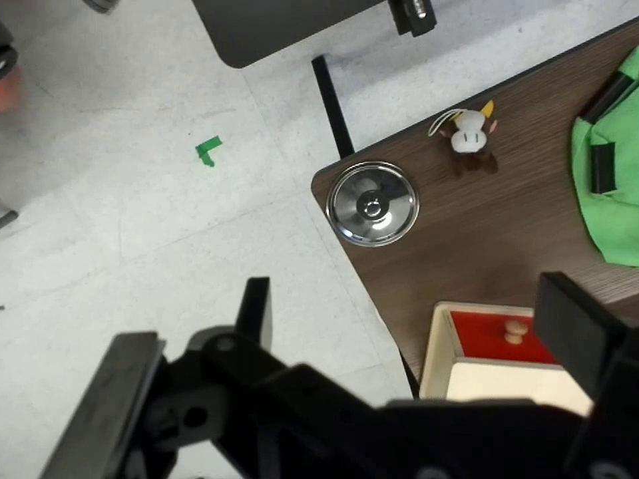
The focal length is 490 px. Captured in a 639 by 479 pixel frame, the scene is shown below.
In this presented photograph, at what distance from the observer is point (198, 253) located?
144.8cm

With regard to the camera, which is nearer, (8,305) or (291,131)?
(291,131)

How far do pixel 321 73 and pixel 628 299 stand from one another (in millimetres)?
805

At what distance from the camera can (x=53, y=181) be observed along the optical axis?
1370 millimetres

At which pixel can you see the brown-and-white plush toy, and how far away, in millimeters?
(471, 141), 442 millimeters

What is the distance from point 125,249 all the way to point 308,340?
627 millimetres

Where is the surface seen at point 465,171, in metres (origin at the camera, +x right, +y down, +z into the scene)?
(0.149, -0.069, 0.498)

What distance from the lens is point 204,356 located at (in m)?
0.108

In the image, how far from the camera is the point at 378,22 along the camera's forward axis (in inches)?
43.11

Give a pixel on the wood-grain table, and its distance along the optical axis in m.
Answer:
[482,229], 0.523 m

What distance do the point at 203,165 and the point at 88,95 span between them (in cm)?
33.0

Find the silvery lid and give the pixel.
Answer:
(373, 202)

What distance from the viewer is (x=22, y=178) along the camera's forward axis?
1.373m

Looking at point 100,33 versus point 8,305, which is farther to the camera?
point 8,305

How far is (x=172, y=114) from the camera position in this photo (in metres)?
1.254

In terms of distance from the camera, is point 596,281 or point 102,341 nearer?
point 596,281

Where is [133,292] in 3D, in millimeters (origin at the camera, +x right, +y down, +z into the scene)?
(-578, 165, 1524)

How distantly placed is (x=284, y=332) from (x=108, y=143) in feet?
2.485

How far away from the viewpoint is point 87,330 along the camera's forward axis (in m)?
1.605

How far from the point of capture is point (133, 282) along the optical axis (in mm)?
1509
